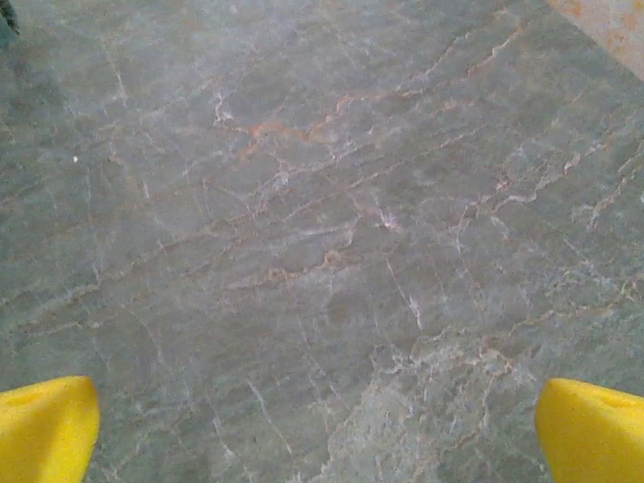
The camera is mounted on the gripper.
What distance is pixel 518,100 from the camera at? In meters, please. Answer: About 0.226 m from the camera.
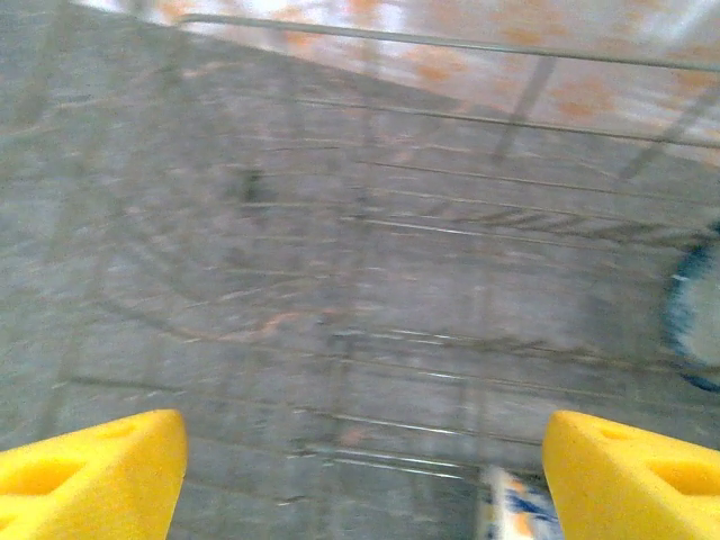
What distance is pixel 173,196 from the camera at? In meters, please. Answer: About 0.415 m from the camera.
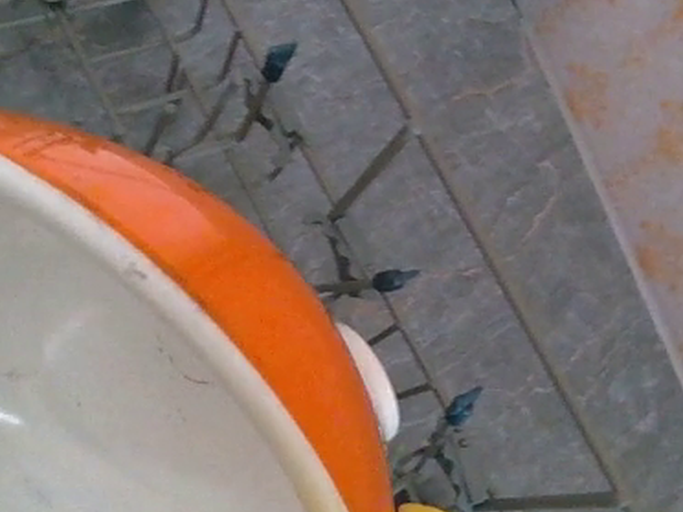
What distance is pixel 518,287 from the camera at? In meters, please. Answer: About 0.443 m from the camera.
